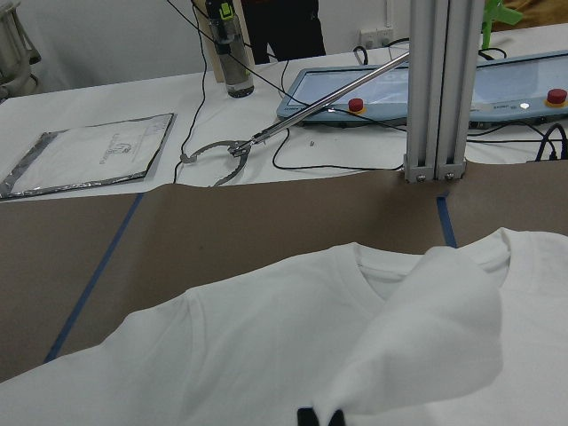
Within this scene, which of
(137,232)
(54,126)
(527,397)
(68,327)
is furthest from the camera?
(54,126)

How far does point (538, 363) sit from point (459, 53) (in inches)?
11.19

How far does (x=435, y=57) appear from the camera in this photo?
402 mm

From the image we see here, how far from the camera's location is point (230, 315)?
0.402 m

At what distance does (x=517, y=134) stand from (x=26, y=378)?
2.583ft

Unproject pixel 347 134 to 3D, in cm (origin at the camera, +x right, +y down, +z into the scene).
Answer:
(12.3, -15.3, 81.0)

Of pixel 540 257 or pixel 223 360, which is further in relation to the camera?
pixel 540 257

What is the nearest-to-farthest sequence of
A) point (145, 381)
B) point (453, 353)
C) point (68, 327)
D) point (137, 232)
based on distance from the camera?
point (453, 353)
point (145, 381)
point (68, 327)
point (137, 232)

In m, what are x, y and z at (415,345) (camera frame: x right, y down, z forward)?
(0.069, 0.071, 0.218)

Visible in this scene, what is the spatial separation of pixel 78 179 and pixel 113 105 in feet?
1.143

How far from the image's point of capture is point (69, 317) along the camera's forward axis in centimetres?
43.8

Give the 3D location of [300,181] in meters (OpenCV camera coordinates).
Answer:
(0.020, -0.040, 0.547)

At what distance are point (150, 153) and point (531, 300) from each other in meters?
0.751

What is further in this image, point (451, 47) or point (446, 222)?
point (446, 222)

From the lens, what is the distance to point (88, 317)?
43.4 centimetres

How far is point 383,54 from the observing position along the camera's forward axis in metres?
1.057

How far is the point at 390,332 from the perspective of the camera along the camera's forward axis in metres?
0.217

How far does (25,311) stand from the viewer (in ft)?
1.494

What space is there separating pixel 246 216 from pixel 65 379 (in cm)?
25.4

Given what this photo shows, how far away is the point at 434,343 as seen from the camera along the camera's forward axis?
22.6 cm

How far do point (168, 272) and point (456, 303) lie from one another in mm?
323

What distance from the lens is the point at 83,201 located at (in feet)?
1.975

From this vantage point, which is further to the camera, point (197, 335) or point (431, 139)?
point (431, 139)
